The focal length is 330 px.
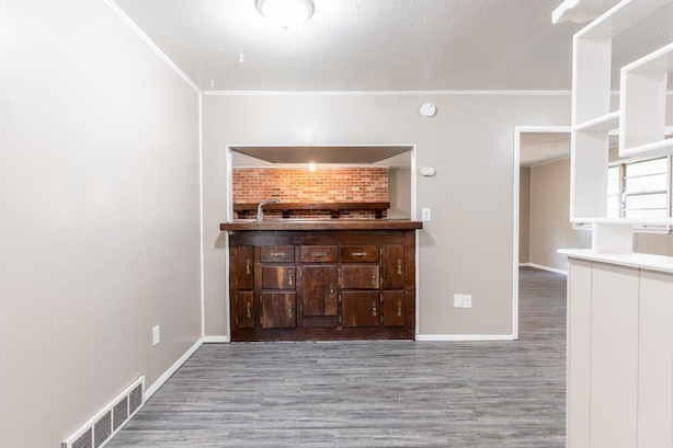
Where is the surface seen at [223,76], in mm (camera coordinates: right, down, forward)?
(-913, -1188, 2600)

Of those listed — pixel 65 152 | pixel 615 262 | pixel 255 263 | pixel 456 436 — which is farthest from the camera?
pixel 255 263

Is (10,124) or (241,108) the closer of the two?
(10,124)

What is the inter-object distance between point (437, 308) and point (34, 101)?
3.05m

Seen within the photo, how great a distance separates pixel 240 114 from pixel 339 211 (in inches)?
153

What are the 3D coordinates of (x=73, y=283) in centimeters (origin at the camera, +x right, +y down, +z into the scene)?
(-117, 26, 143)

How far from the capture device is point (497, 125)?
3.01 m

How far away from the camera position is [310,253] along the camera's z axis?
2935 millimetres

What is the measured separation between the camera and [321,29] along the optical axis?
193 centimetres

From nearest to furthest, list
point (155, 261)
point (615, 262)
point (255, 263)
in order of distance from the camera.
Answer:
1. point (615, 262)
2. point (155, 261)
3. point (255, 263)

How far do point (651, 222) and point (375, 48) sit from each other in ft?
5.86

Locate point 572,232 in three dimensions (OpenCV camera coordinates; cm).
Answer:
(453, 17, 633)

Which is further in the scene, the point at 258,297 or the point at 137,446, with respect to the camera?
the point at 258,297

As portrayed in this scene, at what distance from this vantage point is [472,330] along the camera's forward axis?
9.99ft

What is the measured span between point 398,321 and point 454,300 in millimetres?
566

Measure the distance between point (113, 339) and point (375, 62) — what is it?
2.41 m

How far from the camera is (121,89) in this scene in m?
1.77

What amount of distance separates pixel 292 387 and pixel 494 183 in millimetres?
2443

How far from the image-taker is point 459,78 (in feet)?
8.85

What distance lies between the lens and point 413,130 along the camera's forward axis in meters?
3.01

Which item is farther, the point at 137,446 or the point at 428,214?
the point at 428,214

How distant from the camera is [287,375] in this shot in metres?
2.34

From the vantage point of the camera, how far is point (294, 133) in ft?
9.80
